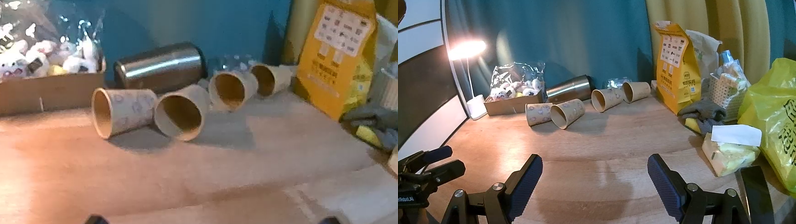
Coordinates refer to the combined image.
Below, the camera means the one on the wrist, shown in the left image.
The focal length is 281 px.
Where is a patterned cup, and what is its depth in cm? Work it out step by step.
Pixel: (121, 115)
Edge pixels: (124, 132), (125, 89)
Size in pixels = sqrt((125 - 124)^2 + (132 - 89)^2) = 43 px
Actual size: about 5.9 cm
Distance from the camera = focal length * actual size / size in pixels = 281 * 5.9 / 43 = 38.6 cm
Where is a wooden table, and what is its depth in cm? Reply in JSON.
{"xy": [167, 216], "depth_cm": 28.9}
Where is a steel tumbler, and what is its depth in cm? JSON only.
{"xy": [160, 69], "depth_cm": 46.8}
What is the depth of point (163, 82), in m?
0.480
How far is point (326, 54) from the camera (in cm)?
51.5
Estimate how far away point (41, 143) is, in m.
0.340
